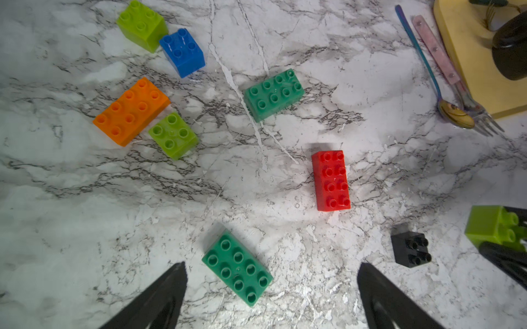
I'm trying to aim at the blue brick located at x=182, y=52 — tell me the sideways and up/down shift. Use inches. Roughly is fine. Left by 3 inches, up by 4 inches
Estimate the distance between the fingertips and the dark green brick located at x=237, y=267. Use inches. Roughly is fine. 4 inches
Determine how far the end effector tips are from the pink-handled fork located at x=445, y=59. Use inches. Roughly is fine. 15 inches
For the fingers to point straight at the orange brick located at x=131, y=111, how much horizontal and vertical travel is needed, in inches? Roughly is fine. Left by 5 inches, up by 2 inches
Is the red brick located at x=330, y=181 to the gripper's left or to its right? Right
Distance from the jaw tips to the blue brick located at x=182, y=52 along the approach axis, in inches? Roughly is fine. 6 inches
